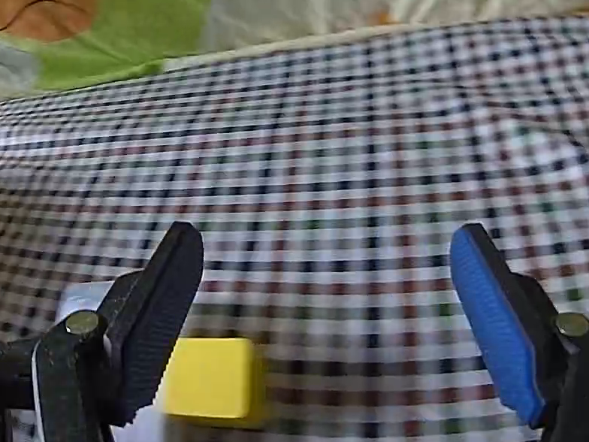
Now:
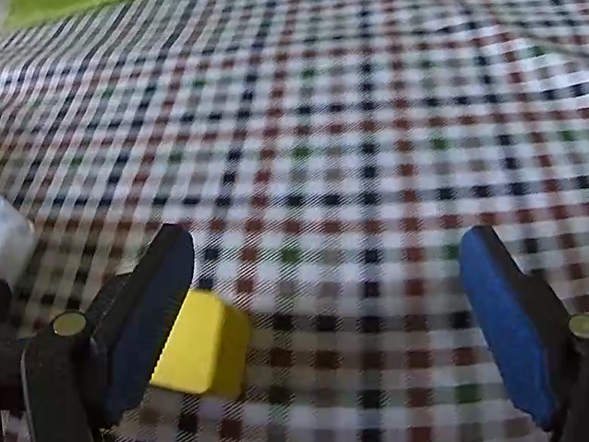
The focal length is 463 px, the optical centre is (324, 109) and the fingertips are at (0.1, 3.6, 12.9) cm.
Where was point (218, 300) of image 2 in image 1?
[244, 349]
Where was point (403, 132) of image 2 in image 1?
[401, 207]
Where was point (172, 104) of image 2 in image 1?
[197, 176]
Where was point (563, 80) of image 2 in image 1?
[545, 157]
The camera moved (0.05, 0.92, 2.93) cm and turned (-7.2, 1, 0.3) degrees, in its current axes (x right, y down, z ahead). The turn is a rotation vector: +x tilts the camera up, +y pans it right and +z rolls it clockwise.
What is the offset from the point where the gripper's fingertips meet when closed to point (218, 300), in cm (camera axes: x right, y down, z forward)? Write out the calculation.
Same point in image 1: (244, 349)
Lens distortion: significant, but it mostly cancels in the depth
Corrected for the turn = (244, 349) rotated by (7.2, -1, -0.3) degrees = (241, 280)
Disparity in x = 241 - 218 = 23 px
Pixels from centre = 241 - 324 = -83 px
Depth = (focal length × move right - pixels from centre × move ahead) / disparity = (463 × 0.05 - (-83) × 2.93) / 23 = (23.15 - (-243.19)) / 23 = 266.34 / 23 = 11.6 cm
Right of the camera ≈ -2.9 cm
Down from the camera ≈ 5.2 cm
From the fingertips = (right, down, depth) - fingertips = (-2.9, 5.2, 11.6) - (0.1, 3.6, 12.9) = (-3.0, 1.6, -1.3) cm
Would the fingertips close on that exact spot? maybe
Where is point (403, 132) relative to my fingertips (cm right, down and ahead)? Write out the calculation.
Same point in image 1: (401, 207)
Lens distortion: too large to triangulate
Depth by eye ≈ 18.8 cm
Right of the camera = (x - centre x) × depth / focal length = (403 - 324) × 18.8 / 463 = 3.2 cm
Down from the camera = (y - centre y) × depth / focal length = (132 - 109) × 18.8 / 463 = 0.9 cm
From the fingertips = (right, down, depth) - fingertips = (3.2, 0.9, 18.8) - (0.1, 3.6, 12.9) = (3.1, -2.7, 5.9) cm
Would the fingertips close on that exact spot? no
